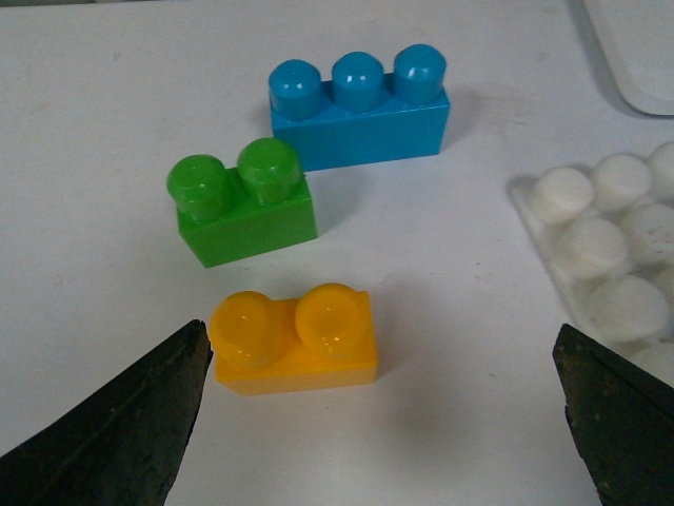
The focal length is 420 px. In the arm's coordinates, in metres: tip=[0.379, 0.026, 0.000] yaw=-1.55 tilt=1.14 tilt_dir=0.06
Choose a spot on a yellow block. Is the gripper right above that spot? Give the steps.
Yellow block: pixel (312, 342)
Going straight down, the gripper lands at: (374, 434)
Error right in the picture ≈ -0.022 m
Error up in the picture ≈ 0.016 m
Picture right, in the arm's axes = (cos(yaw), sin(yaw)) = (cos(-1.55), sin(-1.55)) = (0.021, -1.000)
Picture up, in the arm's axes = (-sin(yaw), cos(yaw)) = (1.000, 0.021)
Move = error right * picture right + error up * picture up = -0.022 * (0.021, -1.000) + 0.016 * (1.000, 0.021) = (0.016, 0.022) m
Target = tip + move = (0.379, 0.026) + (0.016, 0.022) = (0.395, 0.048) m
Length of the move = sqrt(0.016^2 + 0.022^2) = 0.027 m
Lined up (within 0.02 m)? 0.027 >= 0.02, so no
